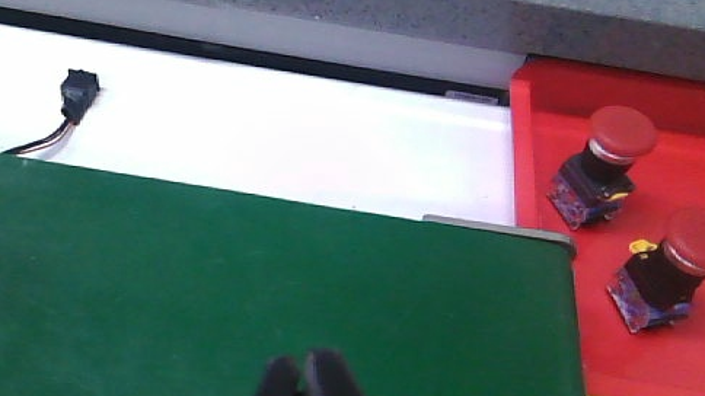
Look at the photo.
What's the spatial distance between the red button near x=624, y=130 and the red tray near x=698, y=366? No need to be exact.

roughly 14 centimetres

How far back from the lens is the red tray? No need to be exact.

40 centimetres or so.

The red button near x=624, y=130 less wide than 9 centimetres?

Yep

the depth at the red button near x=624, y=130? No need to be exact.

Depth: 40 centimetres.

